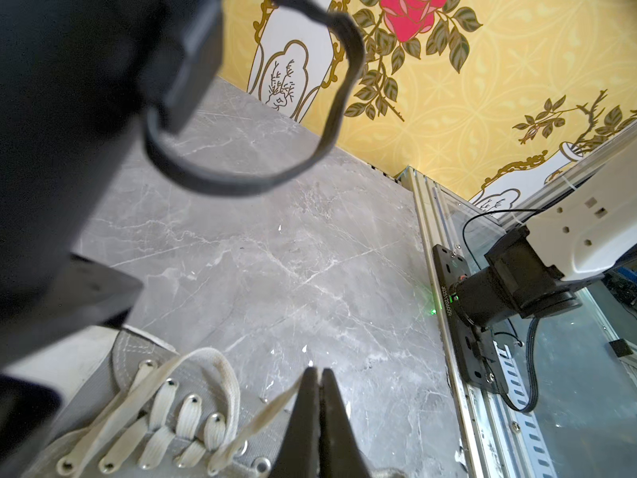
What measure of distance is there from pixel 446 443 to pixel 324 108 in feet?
1.696

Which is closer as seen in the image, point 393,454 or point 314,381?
point 314,381

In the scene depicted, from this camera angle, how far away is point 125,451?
0.431 ft

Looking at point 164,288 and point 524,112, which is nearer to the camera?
point 164,288

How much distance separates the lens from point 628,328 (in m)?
0.699

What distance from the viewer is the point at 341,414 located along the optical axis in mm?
73

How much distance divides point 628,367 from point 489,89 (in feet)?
2.005

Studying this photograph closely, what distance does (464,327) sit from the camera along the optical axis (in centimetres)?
36.3

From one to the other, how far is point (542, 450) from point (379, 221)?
32.2 centimetres

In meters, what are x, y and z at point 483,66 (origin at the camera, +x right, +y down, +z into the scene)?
(0.282, -0.276, 0.453)

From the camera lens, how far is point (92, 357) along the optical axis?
0.141 meters

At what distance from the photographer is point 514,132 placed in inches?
20.66

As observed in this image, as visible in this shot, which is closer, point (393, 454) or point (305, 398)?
point (305, 398)

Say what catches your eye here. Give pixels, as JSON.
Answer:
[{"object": "lace strand", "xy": [260, 418]}]

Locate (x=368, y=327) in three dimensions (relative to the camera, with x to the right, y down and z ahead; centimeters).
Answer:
(5.6, 9.1, 30.0)

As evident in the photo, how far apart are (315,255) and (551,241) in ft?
0.811

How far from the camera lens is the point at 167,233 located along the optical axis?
0.801 feet

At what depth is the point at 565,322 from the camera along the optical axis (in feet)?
1.779
